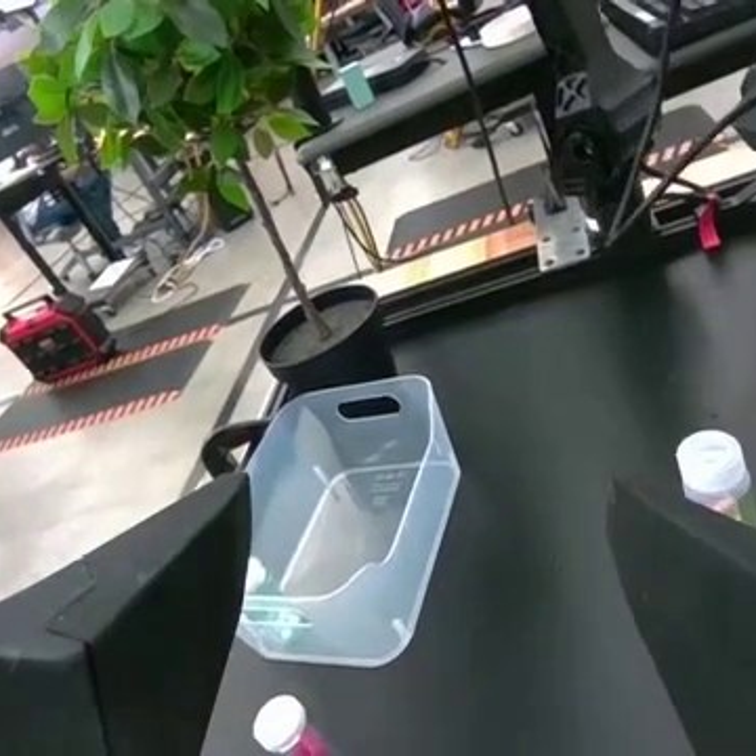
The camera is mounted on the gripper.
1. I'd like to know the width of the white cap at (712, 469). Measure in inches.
~1.2 inches
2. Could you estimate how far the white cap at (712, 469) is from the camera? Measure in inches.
~14.1 inches
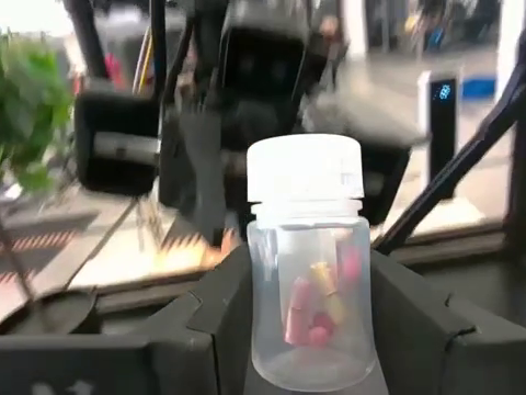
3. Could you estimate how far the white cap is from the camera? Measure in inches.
~3.6 inches
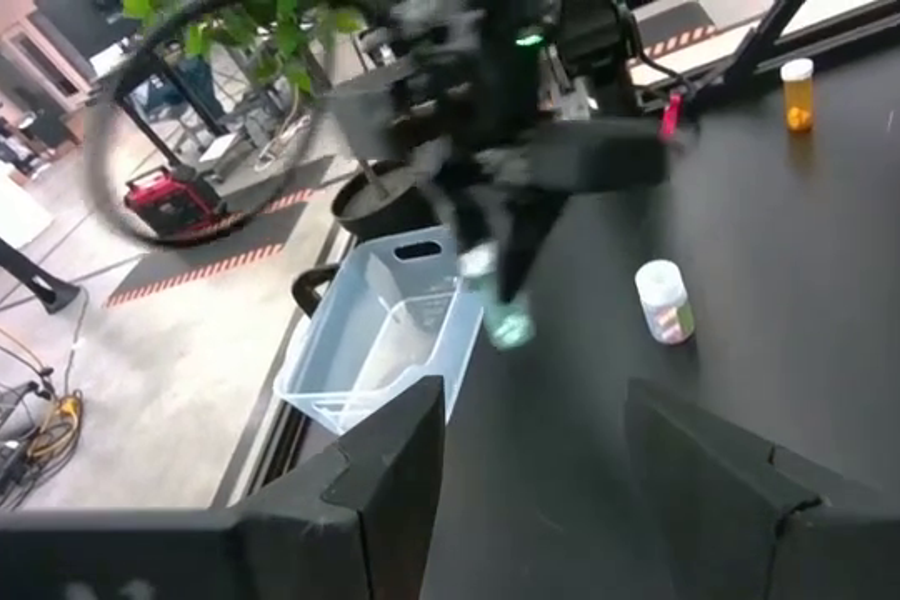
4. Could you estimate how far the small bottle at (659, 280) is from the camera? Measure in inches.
~15.5 inches
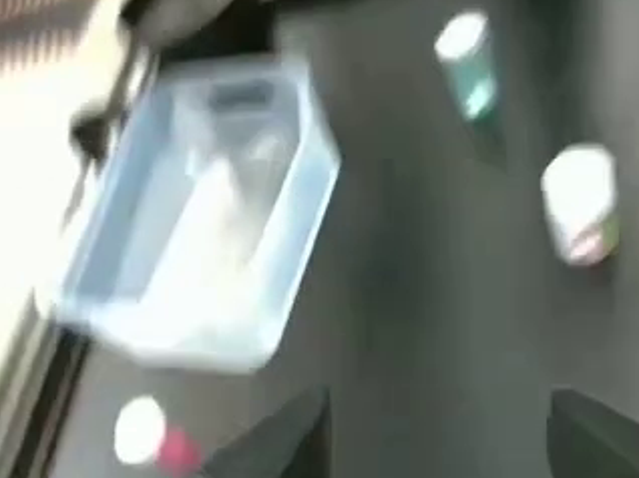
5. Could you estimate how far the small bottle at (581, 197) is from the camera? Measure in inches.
~13.2 inches
